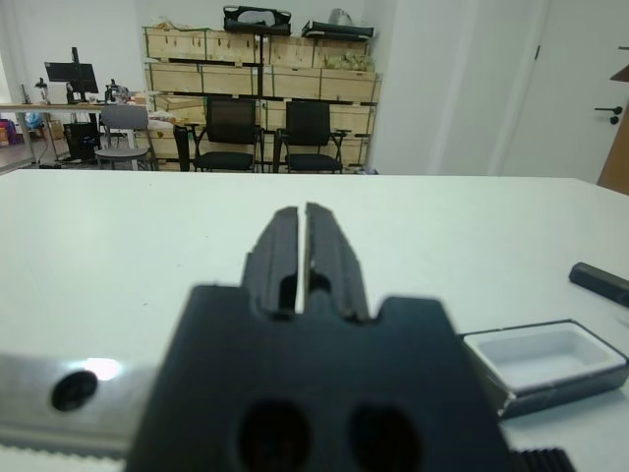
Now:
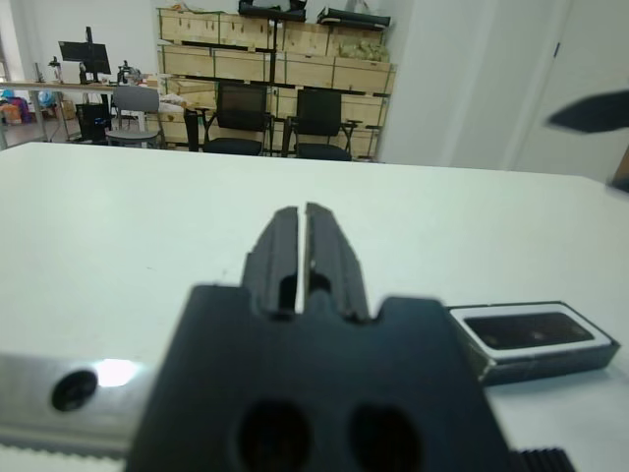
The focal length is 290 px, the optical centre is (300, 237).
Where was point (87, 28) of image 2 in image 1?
[73, 48]
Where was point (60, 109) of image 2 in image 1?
[48, 129]
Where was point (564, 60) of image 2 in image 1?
[545, 62]
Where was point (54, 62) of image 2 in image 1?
[41, 83]
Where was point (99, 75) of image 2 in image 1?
[87, 94]
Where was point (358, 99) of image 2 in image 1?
[346, 109]
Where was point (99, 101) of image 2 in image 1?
[87, 120]
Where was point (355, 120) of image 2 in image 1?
[344, 129]
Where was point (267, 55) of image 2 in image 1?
[254, 69]
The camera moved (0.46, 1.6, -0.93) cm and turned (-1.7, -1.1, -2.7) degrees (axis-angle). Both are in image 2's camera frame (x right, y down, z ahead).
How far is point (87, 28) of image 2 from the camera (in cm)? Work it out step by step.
In image 1: (73, 48)
Lens distortion: too large to triangulate
Depth by eye ≈ 285.2 cm
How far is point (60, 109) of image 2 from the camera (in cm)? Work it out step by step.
In image 1: (48, 129)
Lens distortion: small
Without the rotation = (48, 129) rotated by (1.7, 1.1, 2.7) degrees = (60, 109)
Shift in x = 60 - 60 = 0 px, too small to triangulate
Depth by eye ≈ 328.2 cm
